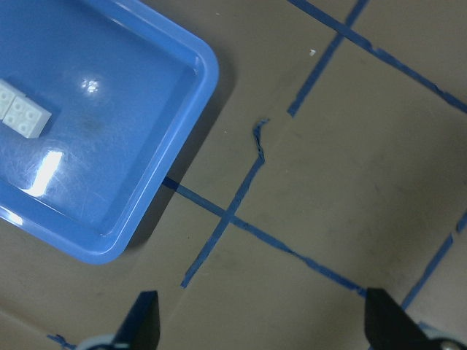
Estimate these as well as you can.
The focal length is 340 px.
(1) Fingertips: closer than 20 cm to the blue tray at 125,80? (yes/no)
Solution: No.
